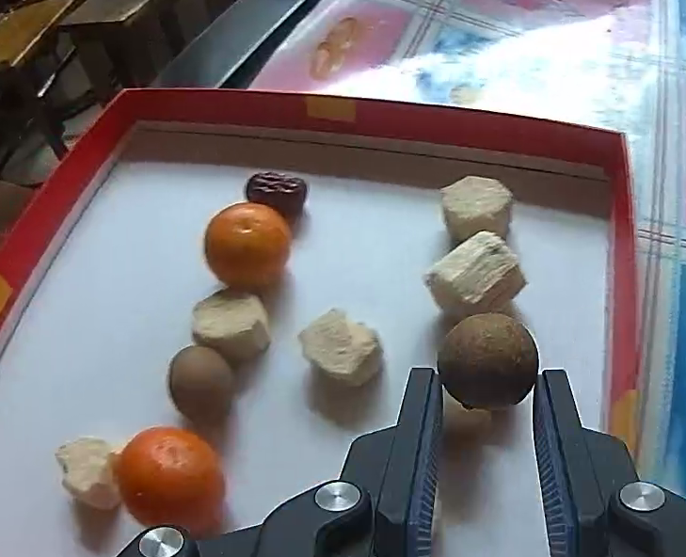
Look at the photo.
Q: Let me know the depth of the point at (367, 555). In inches, please.
A: 2.9 inches
Q: Which is at less depth: the point at (525, 507) or the point at (642, 520)?
A: the point at (642, 520)
Q: So which is further, the point at (499, 455) or the point at (12, 313)?
A: the point at (12, 313)
Q: Find the distance between the point at (323, 176) and the camera. In inches, please.
A: 10.4 inches
